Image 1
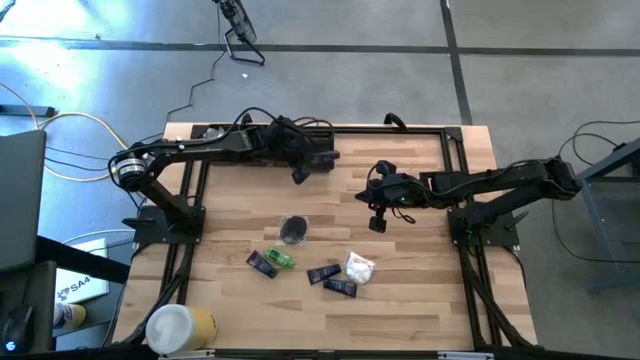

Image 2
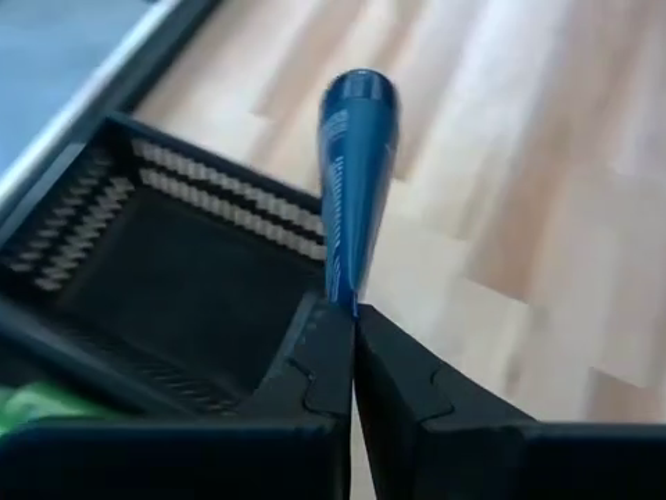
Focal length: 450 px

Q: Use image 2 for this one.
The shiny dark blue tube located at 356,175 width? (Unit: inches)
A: ~0.7 inches.
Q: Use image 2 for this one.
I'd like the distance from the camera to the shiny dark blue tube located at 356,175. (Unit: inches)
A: ~4.7 inches.
